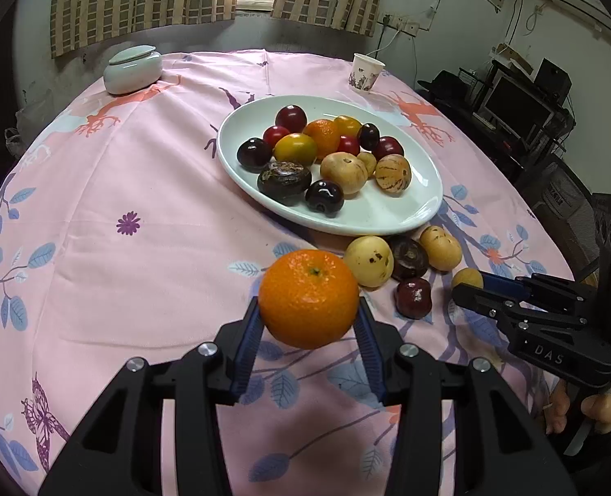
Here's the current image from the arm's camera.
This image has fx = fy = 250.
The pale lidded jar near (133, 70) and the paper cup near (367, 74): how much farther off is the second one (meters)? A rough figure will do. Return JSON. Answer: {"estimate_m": 0.12}
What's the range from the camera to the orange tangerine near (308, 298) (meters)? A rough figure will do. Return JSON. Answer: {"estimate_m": 0.10}
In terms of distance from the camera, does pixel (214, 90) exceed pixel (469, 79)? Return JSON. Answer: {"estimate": false}
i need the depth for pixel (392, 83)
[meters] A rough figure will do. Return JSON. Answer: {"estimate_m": 0.56}
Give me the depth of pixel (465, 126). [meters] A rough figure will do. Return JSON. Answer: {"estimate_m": 0.92}
